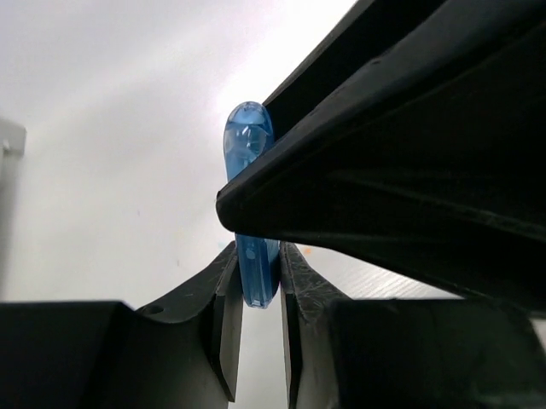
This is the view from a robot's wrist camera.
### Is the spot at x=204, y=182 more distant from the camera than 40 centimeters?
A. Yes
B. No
B

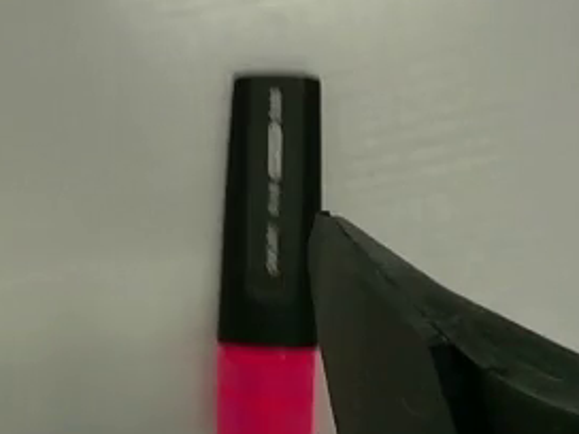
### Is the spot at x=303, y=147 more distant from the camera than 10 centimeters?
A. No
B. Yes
B

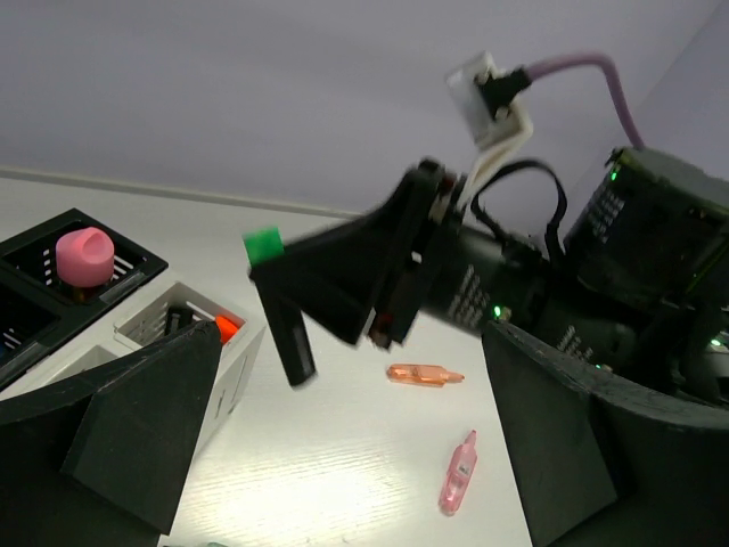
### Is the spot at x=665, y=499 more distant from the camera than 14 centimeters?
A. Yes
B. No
B

